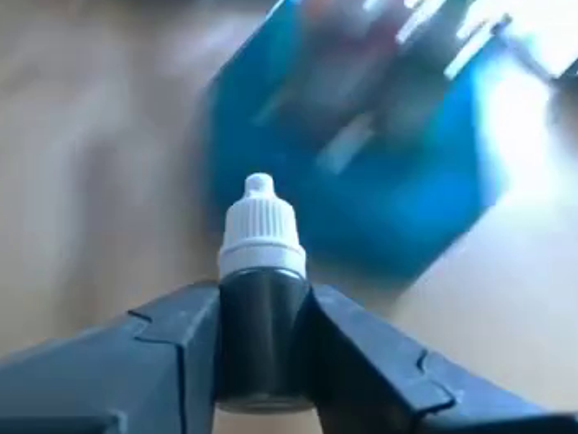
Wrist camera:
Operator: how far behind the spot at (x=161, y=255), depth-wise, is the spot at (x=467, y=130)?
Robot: around 63mm
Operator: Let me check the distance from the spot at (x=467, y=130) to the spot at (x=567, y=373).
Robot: around 129mm
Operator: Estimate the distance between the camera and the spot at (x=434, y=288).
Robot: around 273mm
